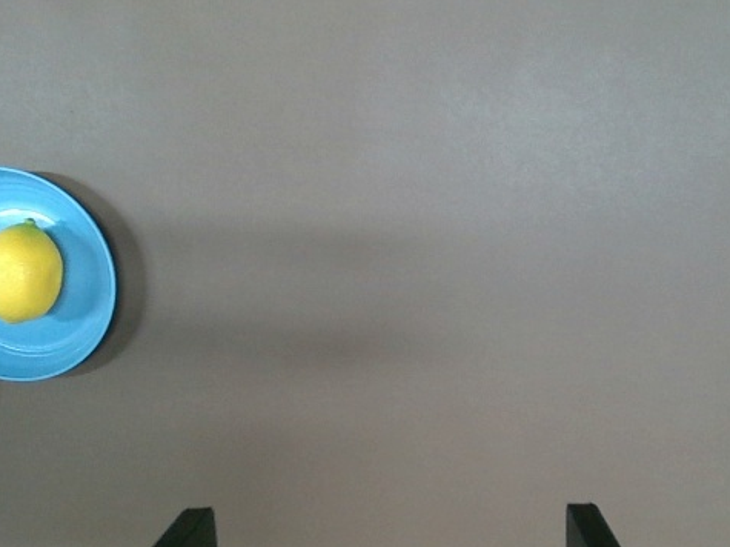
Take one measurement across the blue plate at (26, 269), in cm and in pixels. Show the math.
Actual size: about 19.7 cm
Edge pixels: (26, 172), (26, 380)
Size in pixels = 380 - 172 = 208 px
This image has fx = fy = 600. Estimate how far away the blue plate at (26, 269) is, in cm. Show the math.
Depth = focal length * actual size / size in pixels = 600 * 19.7 / 208 = 56.8 cm
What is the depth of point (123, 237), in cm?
55.6
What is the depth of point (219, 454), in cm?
59.6
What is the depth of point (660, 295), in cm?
54.9
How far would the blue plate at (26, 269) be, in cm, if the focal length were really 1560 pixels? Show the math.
Depth = focal length * actual size / size in pixels = 1560 * 19.7 / 208 = 147.8 cm
